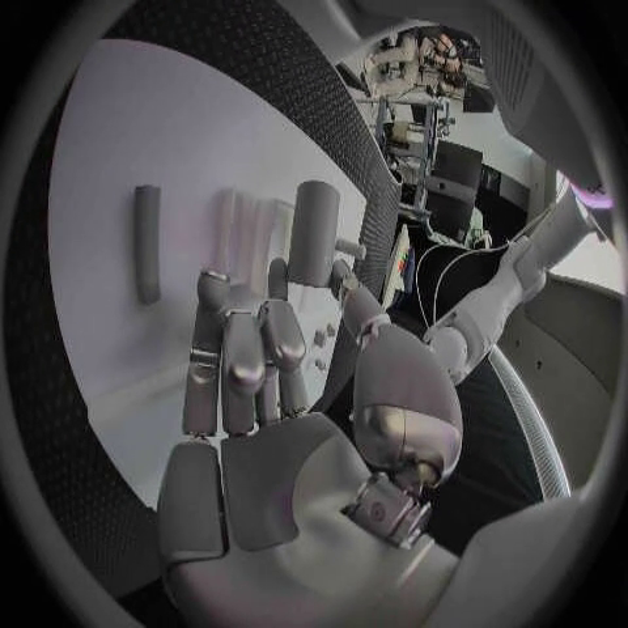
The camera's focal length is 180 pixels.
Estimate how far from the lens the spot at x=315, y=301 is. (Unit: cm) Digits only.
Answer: 26.1
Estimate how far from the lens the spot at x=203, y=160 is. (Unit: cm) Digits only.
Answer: 8.6
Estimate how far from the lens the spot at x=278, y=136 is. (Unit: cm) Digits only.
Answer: 12.2
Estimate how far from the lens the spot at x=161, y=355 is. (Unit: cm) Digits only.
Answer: 10.3
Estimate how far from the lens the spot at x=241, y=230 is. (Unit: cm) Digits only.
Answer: 12.2
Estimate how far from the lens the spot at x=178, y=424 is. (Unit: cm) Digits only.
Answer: 12.8
